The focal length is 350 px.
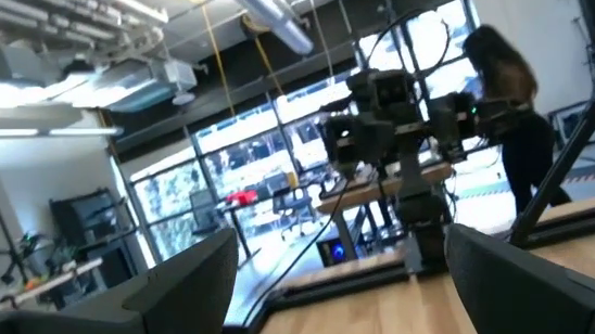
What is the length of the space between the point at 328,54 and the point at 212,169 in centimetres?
218.0

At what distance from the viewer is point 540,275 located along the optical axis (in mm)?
68

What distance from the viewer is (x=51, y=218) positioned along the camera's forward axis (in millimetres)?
4122

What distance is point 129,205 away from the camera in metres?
4.999

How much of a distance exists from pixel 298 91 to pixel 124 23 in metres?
2.068

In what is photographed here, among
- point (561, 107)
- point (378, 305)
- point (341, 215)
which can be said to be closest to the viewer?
point (378, 305)

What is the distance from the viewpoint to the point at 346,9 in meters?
4.374

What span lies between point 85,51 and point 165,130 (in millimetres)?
1516

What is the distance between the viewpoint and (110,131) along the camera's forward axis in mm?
5093

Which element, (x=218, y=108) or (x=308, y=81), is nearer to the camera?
(x=308, y=81)

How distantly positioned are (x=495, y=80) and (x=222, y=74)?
3.756 metres

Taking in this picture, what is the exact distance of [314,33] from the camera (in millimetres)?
4510

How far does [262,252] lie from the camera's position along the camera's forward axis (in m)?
4.469

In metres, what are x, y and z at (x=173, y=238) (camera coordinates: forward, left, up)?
(5.039, 1.777, -1.021)

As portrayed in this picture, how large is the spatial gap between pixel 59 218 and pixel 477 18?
5133mm

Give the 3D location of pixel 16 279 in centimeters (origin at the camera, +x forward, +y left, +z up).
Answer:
(340.1, 271.2, -108.8)

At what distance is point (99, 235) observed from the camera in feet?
13.883

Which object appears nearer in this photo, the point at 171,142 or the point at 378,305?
the point at 378,305

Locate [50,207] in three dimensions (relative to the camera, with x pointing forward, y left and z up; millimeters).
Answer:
(4158, 2898, -481)

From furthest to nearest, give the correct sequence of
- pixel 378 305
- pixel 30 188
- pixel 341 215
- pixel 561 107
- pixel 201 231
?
1. pixel 201 231
2. pixel 30 188
3. pixel 561 107
4. pixel 341 215
5. pixel 378 305

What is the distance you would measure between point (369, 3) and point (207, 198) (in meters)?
3.275

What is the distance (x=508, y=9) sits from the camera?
3673mm

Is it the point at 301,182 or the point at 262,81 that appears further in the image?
the point at 262,81
